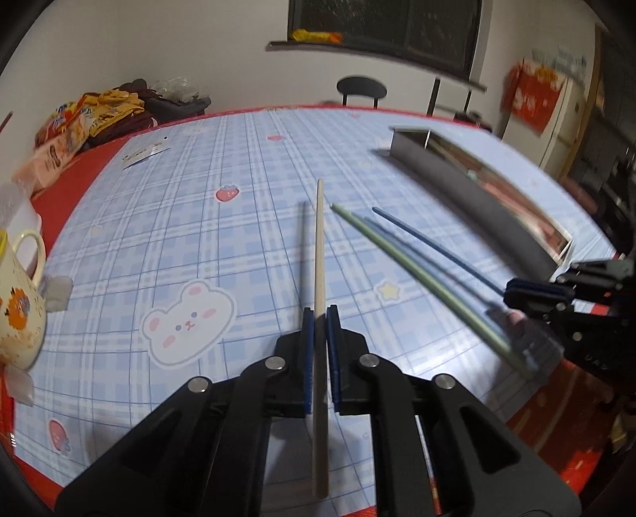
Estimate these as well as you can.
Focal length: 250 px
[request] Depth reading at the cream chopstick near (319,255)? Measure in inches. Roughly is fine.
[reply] 6 inches
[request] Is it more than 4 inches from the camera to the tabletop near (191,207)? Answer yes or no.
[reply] yes
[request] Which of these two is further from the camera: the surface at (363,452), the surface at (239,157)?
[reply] the surface at (239,157)
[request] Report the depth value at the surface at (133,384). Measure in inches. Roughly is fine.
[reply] 4 inches
